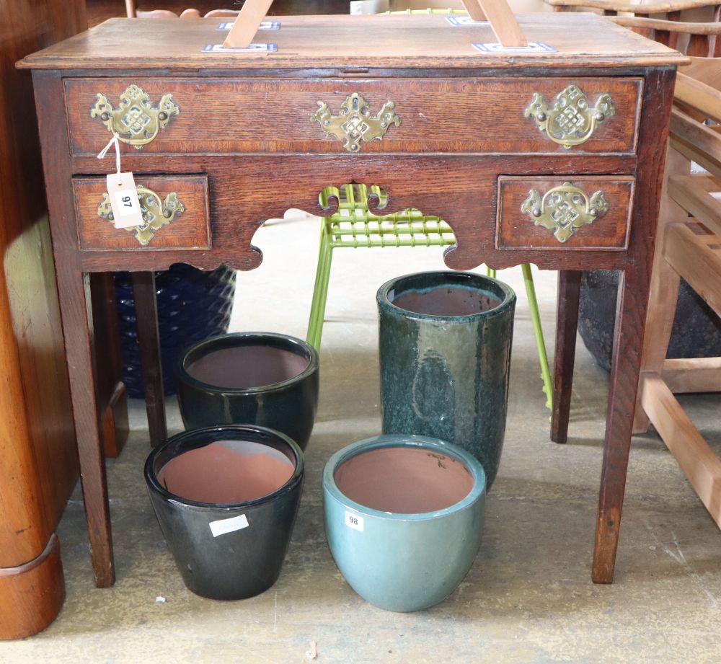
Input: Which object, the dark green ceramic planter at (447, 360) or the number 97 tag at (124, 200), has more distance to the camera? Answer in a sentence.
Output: Measured from the camera, the farther of the dark green ceramic planter at (447, 360) and the number 97 tag at (124, 200) is the dark green ceramic planter.
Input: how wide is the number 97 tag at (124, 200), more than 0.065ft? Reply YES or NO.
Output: YES
